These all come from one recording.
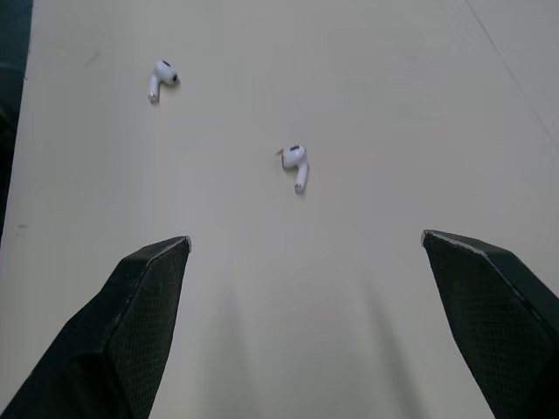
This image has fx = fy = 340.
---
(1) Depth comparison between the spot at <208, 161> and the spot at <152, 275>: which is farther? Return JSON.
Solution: {"estimate": "spot at <208, 161>"}
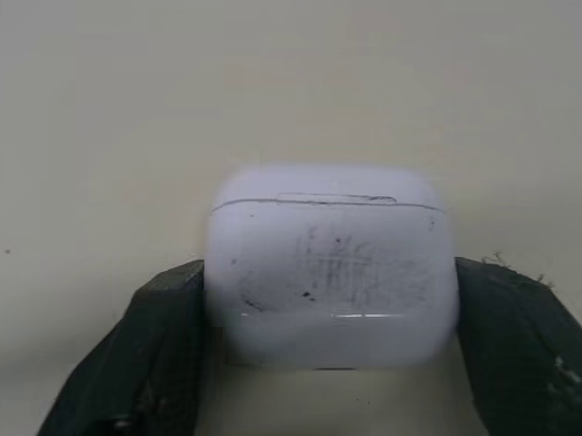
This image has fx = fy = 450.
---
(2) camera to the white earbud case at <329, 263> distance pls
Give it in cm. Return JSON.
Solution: {"estimate_cm": 8.6}
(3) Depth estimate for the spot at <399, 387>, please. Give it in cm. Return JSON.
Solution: {"estimate_cm": 9.5}
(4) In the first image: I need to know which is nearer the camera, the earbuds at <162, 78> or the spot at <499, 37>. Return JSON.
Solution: {"estimate": "earbuds at <162, 78>"}
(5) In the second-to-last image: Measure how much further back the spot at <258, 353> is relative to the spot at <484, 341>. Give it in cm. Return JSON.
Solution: {"estimate_cm": 9.6}
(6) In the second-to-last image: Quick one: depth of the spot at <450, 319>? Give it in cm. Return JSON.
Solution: {"estimate_cm": 8.9}
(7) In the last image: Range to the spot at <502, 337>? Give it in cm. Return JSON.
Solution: {"estimate_cm": 7.3}
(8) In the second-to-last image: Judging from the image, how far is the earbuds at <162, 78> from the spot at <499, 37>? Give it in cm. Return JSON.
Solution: {"estimate_cm": 30.7}
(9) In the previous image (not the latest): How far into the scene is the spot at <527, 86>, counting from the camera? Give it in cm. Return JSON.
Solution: {"estimate_cm": 29.2}
